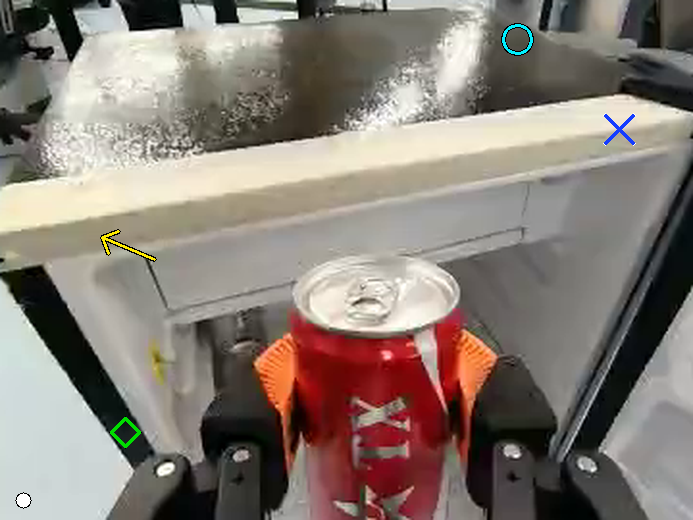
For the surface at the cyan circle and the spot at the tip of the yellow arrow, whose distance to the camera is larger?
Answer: The surface at the cyan circle
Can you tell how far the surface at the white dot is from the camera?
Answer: About 935 mm
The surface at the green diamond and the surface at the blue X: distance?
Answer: About 387 mm
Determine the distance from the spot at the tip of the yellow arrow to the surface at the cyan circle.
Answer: About 433 mm
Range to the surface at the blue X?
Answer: About 286 mm
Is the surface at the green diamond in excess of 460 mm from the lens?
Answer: No
